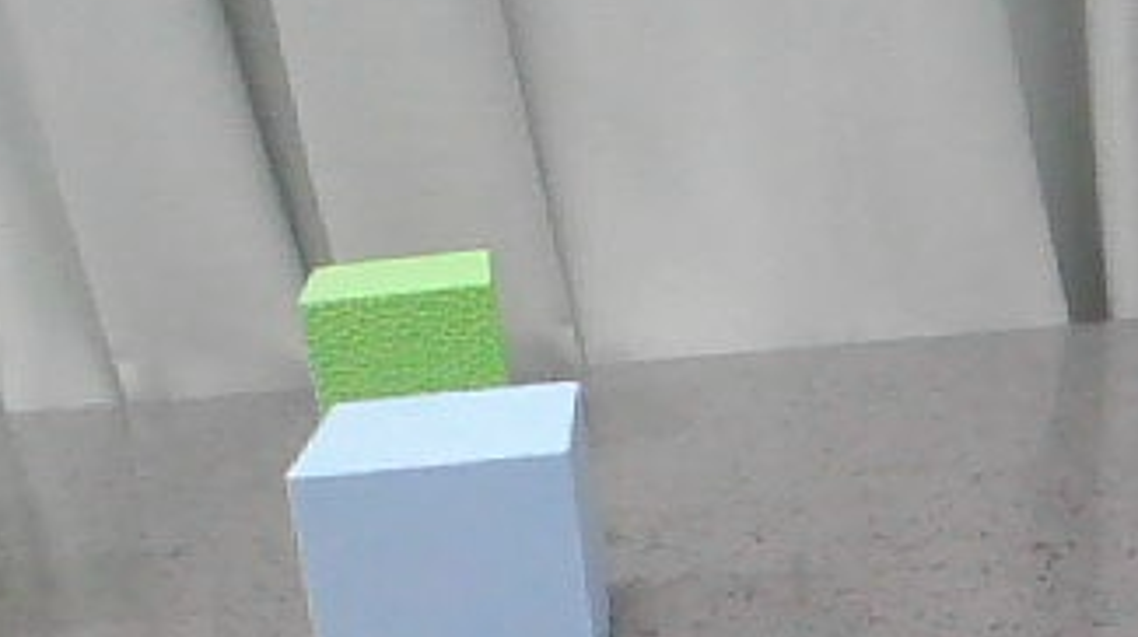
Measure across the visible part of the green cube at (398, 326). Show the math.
True span ≈ 6.0 cm
Edge pixels: (309, 339), (500, 313)
Apparent span = √((500 − 309)² + (339 − 313)²) = 193 px
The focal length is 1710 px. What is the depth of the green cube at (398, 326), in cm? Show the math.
Distance from the camera = focal length × true span / apparent span = 1710 × 6.0 / 193 = 53.2 cm
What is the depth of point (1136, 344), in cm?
64.8
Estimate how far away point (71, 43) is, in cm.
63.9
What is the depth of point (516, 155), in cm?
65.9
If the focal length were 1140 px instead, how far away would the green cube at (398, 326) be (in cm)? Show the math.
Distance from the camera = focal length × true span / apparent span = 1140 × 6.0 / 193 = 35.4 cm
